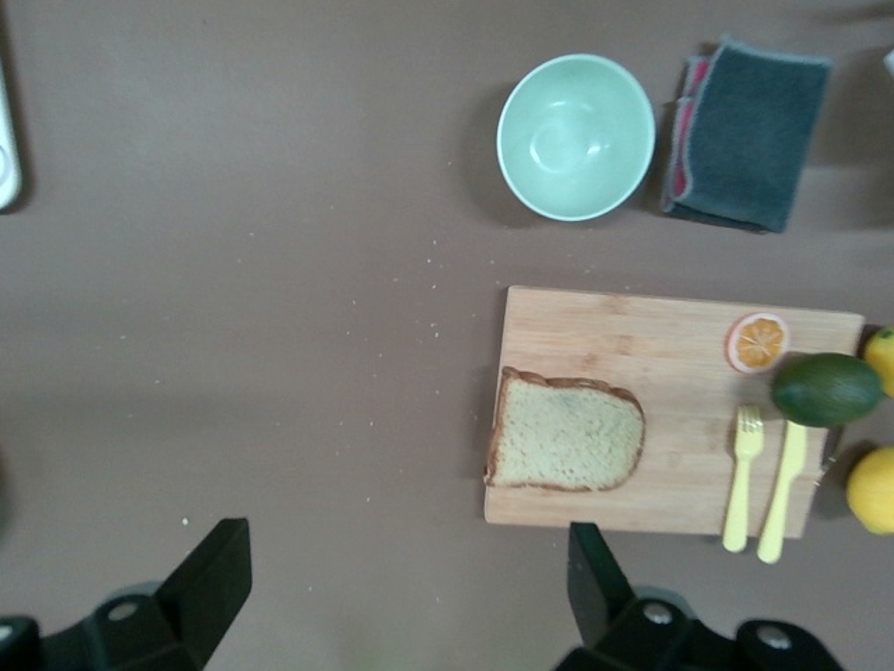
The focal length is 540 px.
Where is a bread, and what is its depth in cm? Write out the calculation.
Position in the image: (569, 434)
Endpoints: (496, 426), (641, 448)
Size in the image = sqrt((641 - 496)^2 + (448 - 426)^2) = 147 px
Physical size ≈ 14.1 cm
Distance from the camera = focal length * physical size / size in the image = 540 * 14.1 / 147 = 51.8 cm
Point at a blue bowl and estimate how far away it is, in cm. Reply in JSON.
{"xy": [576, 132], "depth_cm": 44.4}
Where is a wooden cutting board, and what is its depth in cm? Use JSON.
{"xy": [657, 348], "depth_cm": 49.6}
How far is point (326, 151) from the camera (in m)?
0.46
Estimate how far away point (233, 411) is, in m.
0.52
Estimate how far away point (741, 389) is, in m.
0.51
